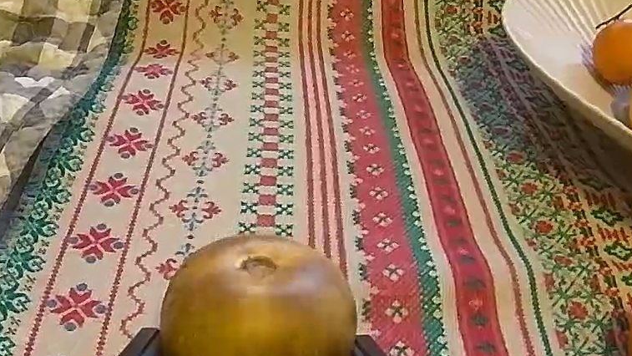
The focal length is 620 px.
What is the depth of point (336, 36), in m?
0.33
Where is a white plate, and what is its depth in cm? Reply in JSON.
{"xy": [549, 27], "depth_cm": 29.3}
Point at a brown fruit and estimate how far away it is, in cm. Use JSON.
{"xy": [257, 325], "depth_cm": 13.5}
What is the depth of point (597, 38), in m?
0.28
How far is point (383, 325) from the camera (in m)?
0.18
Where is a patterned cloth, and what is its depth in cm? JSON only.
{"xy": [355, 107], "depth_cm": 28.5}
